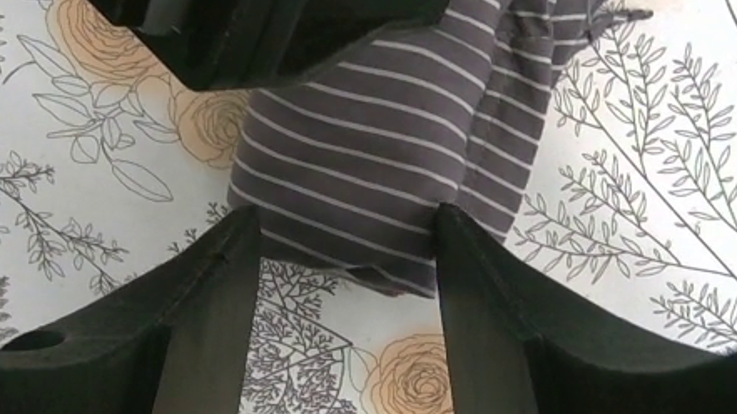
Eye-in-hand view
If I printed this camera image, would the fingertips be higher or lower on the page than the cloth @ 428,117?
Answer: The fingertips are lower in the camera image.
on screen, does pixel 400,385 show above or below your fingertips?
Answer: Pixel 400,385 appears below the fingertips in the 2D image.
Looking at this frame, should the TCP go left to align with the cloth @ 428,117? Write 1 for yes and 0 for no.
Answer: 0
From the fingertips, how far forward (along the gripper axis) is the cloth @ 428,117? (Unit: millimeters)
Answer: It's 20 mm.
